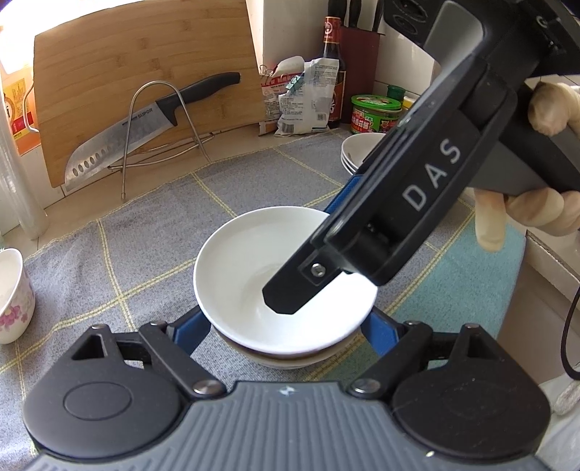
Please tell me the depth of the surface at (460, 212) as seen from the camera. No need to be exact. 14 inches
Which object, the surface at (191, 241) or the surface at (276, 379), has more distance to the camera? the surface at (191, 241)
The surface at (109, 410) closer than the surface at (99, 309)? yes
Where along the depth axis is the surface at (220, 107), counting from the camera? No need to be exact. 15 inches
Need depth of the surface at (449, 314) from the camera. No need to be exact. 9 inches
